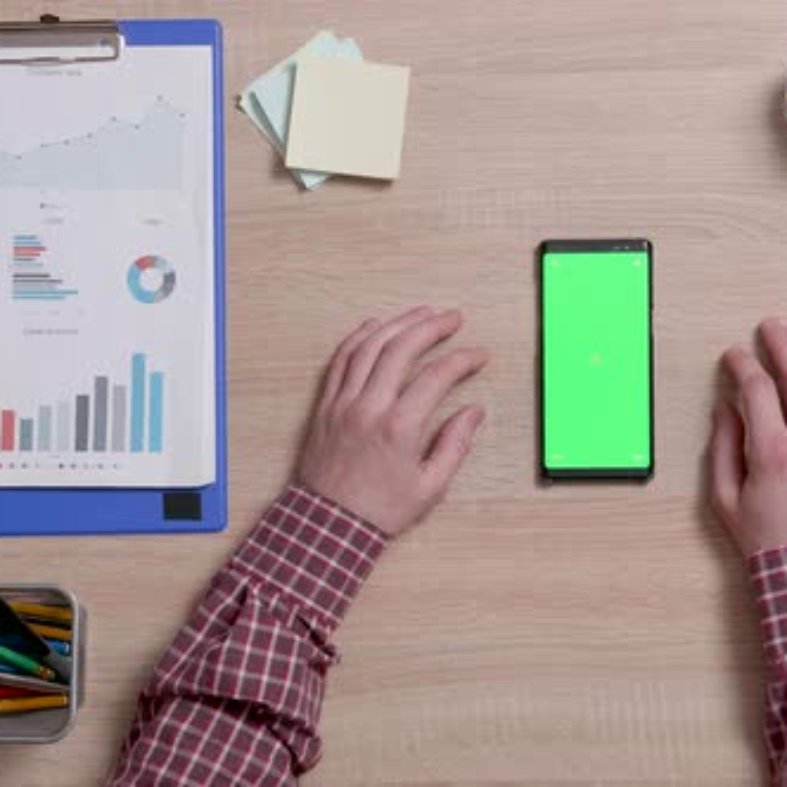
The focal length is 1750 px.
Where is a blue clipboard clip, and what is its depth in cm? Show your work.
Pixel: (50, 503)
Edge pixels: (41, 20), (55, 532)
Span in the image = √((55 − 41)² + (532 − 20)²) = 512 px
Real span ≈ 34.9 cm
Distance = focal length × real span / span in the image = 1750 × 34.9 / 512 = 119.3 cm
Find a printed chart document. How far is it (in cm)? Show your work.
Pixel: (53, 271)
Edge pixels: (53, 67), (53, 484)
Span in the image = 484 − 67 = 417 px
Real span ≈ 28.5 cm
Distance = focal length × real span / span in the image = 1750 × 28.5 / 417 = 119.6 cm
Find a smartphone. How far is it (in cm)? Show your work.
Pixel: (596, 359)
Edge pixels: (596, 240), (596, 477)
Span in the image = 477 − 240 = 237 px
Real span ≈ 16.0 cm
Distance = focal length × real span / span in the image = 1750 × 16.0 / 237 = 118.1 cm
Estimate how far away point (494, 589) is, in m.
1.18
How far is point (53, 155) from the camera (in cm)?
119.9
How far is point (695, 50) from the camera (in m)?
1.20
